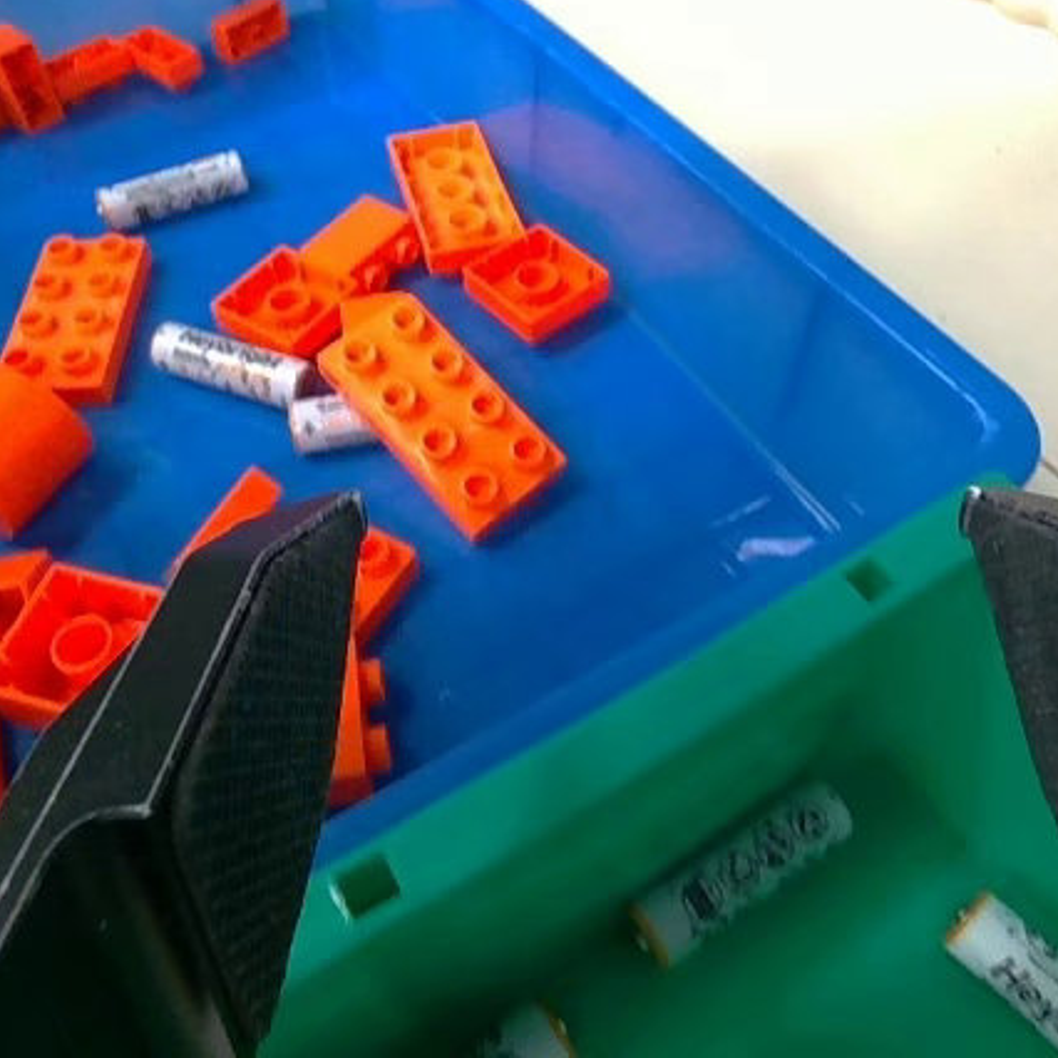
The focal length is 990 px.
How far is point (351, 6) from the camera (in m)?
0.36
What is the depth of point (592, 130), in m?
0.26
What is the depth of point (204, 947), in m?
0.06
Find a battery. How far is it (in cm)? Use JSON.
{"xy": [808, 823], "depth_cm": 18.8}
